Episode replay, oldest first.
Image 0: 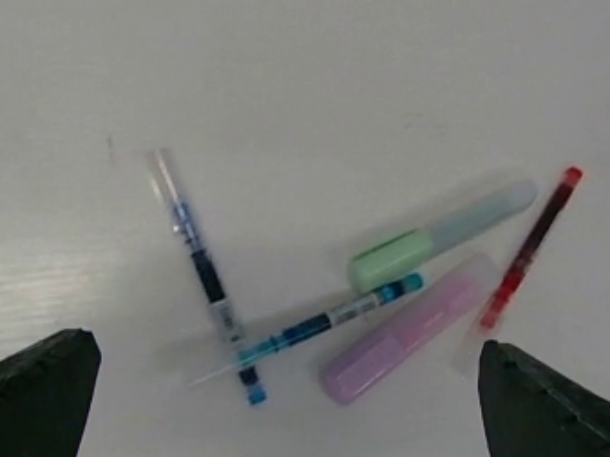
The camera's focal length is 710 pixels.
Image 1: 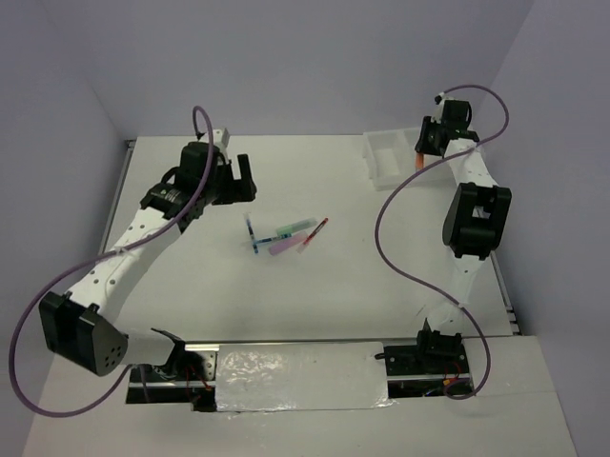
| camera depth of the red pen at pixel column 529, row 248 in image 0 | 41.1 cm |
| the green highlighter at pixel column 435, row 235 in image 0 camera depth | 39.5 cm |
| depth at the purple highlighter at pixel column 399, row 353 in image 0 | 38.3 cm |
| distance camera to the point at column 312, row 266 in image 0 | 38.4 cm |
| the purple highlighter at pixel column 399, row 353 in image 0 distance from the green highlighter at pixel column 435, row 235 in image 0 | 6.8 cm |
